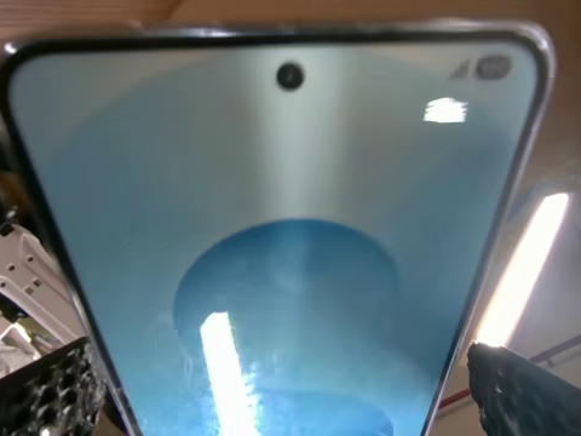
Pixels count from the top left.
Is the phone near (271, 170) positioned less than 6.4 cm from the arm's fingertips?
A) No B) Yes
B) Yes
